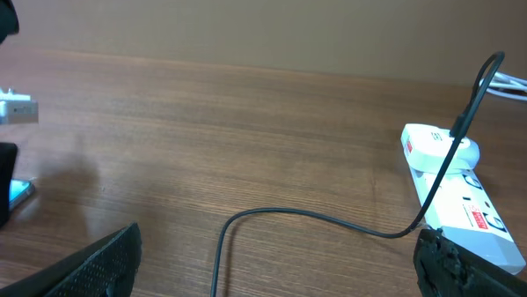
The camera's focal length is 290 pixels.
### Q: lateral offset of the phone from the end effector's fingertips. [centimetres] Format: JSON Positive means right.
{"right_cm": -26.4}

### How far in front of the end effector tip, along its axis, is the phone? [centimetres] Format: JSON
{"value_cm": 16.8}

